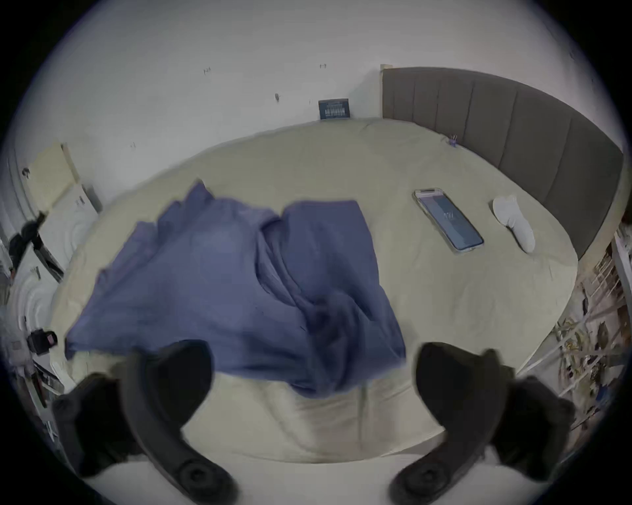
**As seen in the photo, which lies farther from the camera: point x=307, y=114 or point x=400, y=196? Tell me briefly.**
That would be point x=307, y=114.

**Distance from camera: which is greater, point x=383, y=105 or point x=460, y=330? Tell me briefly.**
Point x=383, y=105, it's more distant.

**Camera-to-point x=336, y=158 range? Give it in centimeters. Tell me briefly.**
50.9 centimeters from the camera.

**Which is nearer to us in this shot, point x=355, y=106 or point x=456, y=289? Tell me briefly.**
Point x=456, y=289, it seems.

**In the actual world, point x=460, y=330 is how far from point x=355, y=106? Give it in centimeters. Tell me briefly.**
~120.9 centimeters

